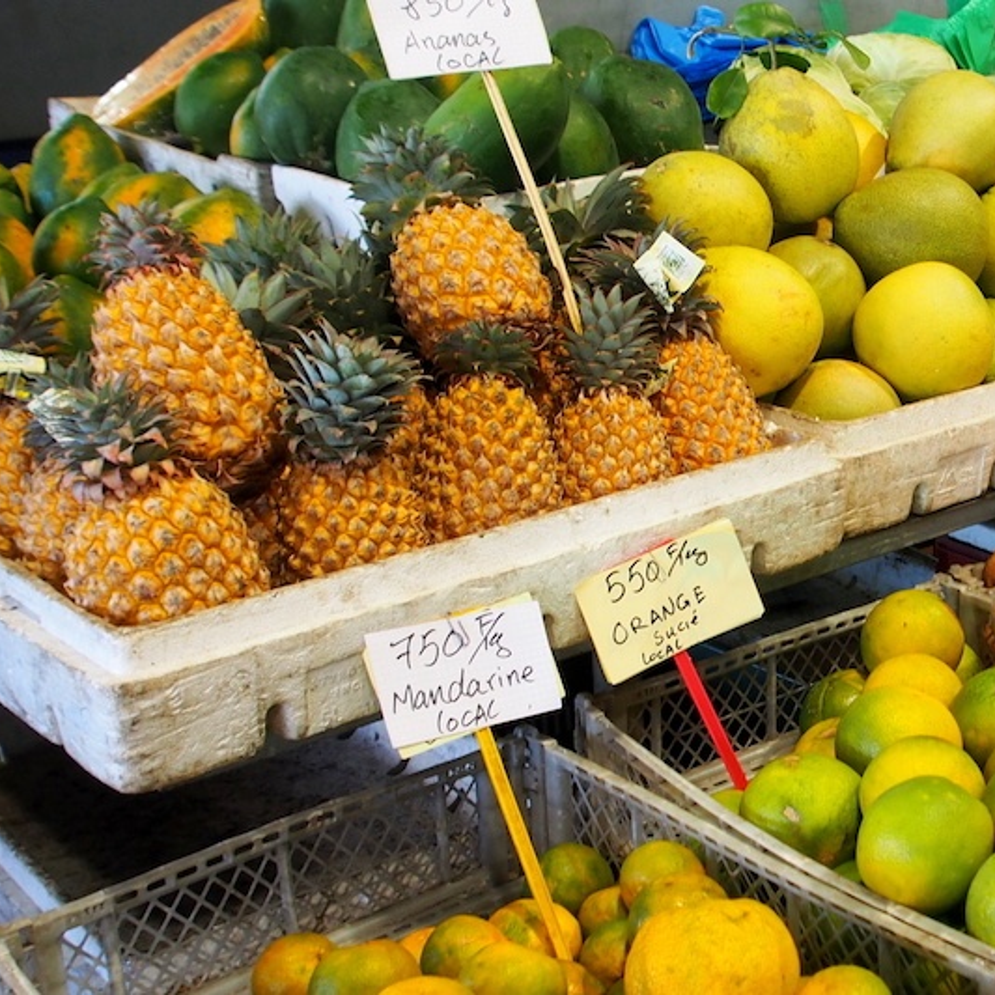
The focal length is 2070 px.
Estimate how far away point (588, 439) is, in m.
1.407
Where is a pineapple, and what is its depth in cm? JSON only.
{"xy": [185, 348], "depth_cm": 126.4}
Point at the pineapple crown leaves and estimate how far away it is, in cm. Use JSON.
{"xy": [105, 435], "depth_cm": 119.4}
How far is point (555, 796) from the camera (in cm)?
137.2
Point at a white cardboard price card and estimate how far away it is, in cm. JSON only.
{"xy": [463, 672], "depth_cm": 124.2}
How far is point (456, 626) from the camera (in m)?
1.243
